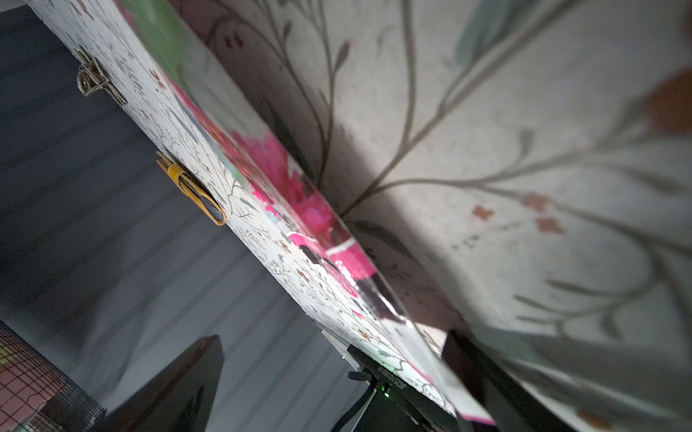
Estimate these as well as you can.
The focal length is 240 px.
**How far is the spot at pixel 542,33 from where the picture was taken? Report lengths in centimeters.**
3cm

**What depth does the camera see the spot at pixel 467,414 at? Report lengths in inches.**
3in

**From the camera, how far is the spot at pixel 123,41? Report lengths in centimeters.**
15cm

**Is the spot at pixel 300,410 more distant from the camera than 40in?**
no

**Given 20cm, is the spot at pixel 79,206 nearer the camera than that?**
no

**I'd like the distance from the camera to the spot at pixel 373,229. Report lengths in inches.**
3in

